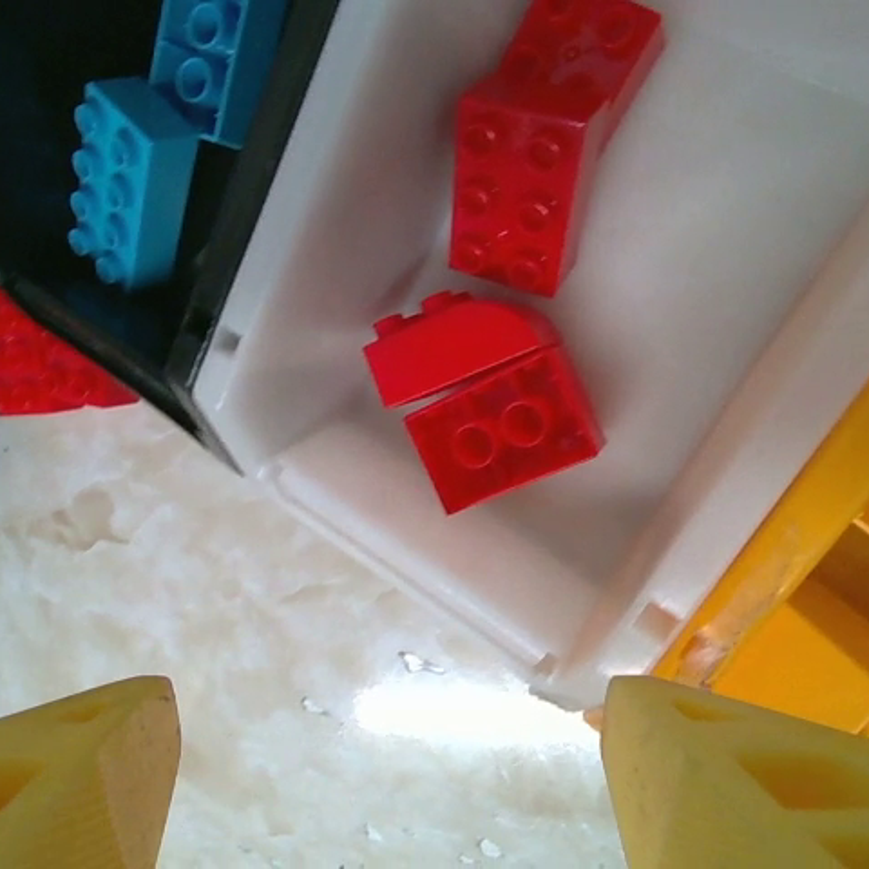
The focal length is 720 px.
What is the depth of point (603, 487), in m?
0.215
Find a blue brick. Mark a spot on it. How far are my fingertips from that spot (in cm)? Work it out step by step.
Where the fingertips would meet: pixel (390, 711), depth ≈ 9.3 cm
Blue brick: pixel (134, 162), depth ≈ 22.2 cm
Forward = object depth − fingertip depth = 22.2 − 9.3 = 12.9 cm
Right of the fingertips ≈ -7.9 cm
Down from the fingertips ≈ -12.3 cm
Total distance = √(forward² + right² + down²) = √(12.9² + (-7.9)² + (-12.3)²) = 19.5 cm
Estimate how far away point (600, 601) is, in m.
0.203
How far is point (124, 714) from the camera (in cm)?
7.8
